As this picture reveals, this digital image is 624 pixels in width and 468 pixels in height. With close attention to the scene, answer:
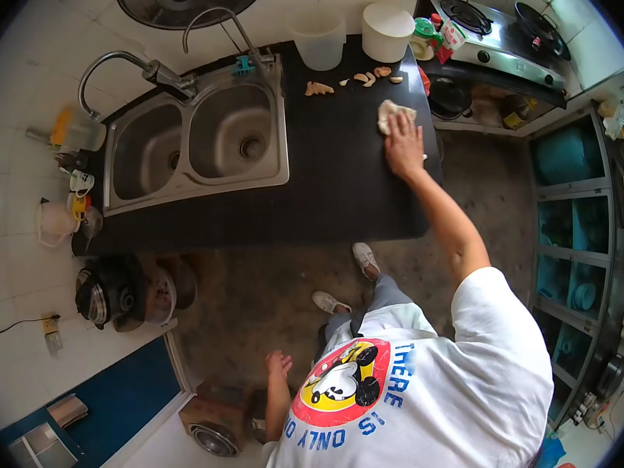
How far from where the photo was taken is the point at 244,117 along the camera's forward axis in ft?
2.341

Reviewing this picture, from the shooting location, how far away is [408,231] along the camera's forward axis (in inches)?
22.92

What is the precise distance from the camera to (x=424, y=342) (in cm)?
23.1

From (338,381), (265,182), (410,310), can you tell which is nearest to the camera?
(338,381)

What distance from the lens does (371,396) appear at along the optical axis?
0.689ft

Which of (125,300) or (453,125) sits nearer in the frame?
(125,300)

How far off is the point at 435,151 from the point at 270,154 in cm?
40.2

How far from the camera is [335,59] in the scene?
0.497 metres

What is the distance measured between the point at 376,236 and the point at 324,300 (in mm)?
705

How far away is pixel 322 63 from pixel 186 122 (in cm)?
41.9

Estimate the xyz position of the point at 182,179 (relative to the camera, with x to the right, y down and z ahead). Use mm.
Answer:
(-359, -152, 583)

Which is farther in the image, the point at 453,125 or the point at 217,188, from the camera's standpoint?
the point at 453,125

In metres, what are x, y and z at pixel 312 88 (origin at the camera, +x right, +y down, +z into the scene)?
(0.003, -0.351, 0.501)

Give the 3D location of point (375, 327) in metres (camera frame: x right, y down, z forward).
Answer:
(0.129, 0.187, 0.442)

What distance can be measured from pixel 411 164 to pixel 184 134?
1.999ft

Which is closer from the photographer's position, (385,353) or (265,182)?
(385,353)

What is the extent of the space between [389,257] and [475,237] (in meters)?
0.982

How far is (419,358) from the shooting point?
0.208 metres

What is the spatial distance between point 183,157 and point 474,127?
1.491m

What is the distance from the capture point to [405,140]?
1.504 ft

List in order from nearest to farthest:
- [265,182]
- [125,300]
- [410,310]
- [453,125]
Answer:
1. [410,310]
2. [265,182]
3. [125,300]
4. [453,125]

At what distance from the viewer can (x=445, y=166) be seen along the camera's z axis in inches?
48.72

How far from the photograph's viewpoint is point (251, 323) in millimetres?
1388
